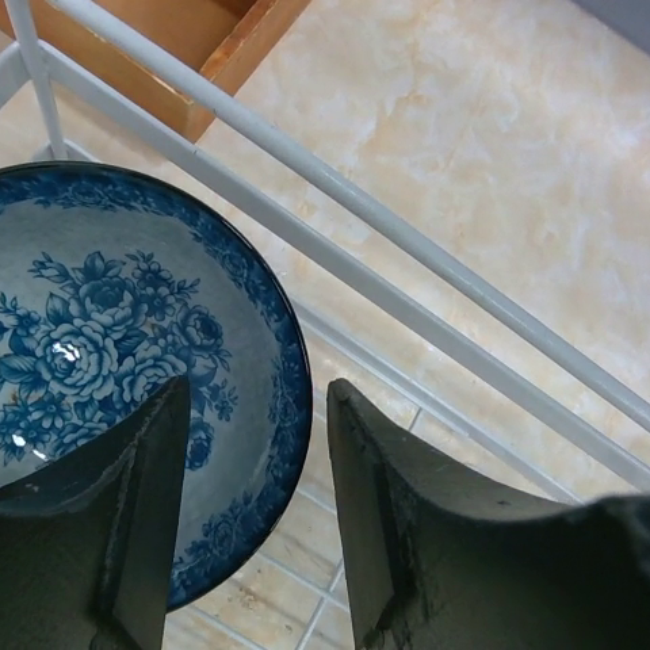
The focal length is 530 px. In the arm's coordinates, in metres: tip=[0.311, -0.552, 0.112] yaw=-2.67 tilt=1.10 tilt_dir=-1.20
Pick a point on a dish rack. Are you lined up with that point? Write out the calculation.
Dish rack: pixel (27, 60)
Where the gripper would land if lowered straight down: (259, 393)
Error right in the image ≈ -0.062 m
Error up in the image ≈ 0.080 m
Image right, in the arm's axes = (cos(yaw), sin(yaw)) = (cos(-2.67), sin(-2.67)) = (-0.891, -0.454)
Image up, in the arm's axes = (-sin(yaw), cos(yaw)) = (0.454, -0.891)
Move = error right × image right + error up × image up = -0.062 × (-0.891, -0.454) + 0.080 × (0.454, -0.891) = (0.092, -0.043) m
Target = tip + move = (0.311, -0.552) + (0.092, -0.043) = (0.403, -0.595) m
Length of the move = √(0.092² + (-0.043)²) = 0.102 m
Lined up (within 0.02 m)? 0.102 ≥ 0.02, so no
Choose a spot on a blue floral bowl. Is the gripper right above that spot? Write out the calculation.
Blue floral bowl: pixel (34, 298)
Where the gripper would land if lowered straight down: (259, 393)
Error right in the image ≈ -0.066 m
Error up in the image ≈ 0.029 m
Image right, in the arm's axes = (cos(yaw), sin(yaw)) = (cos(-2.67), sin(-2.67)) = (-0.891, -0.454)
Image up, in the arm's axes = (-sin(yaw), cos(yaw)) = (0.454, -0.891)
Move = error right × image right + error up × image up = -0.066 × (-0.891, -0.454) + 0.029 × (0.454, -0.891) = (0.072, 0.004) m
Target = tip + move = (0.311, -0.552) + (0.072, 0.004) = (0.383, -0.548) m
Length of the move = √(0.072² + 0.004²) = 0.072 m
Lined up (within 0.02 m)? 0.072 ≥ 0.02, so no
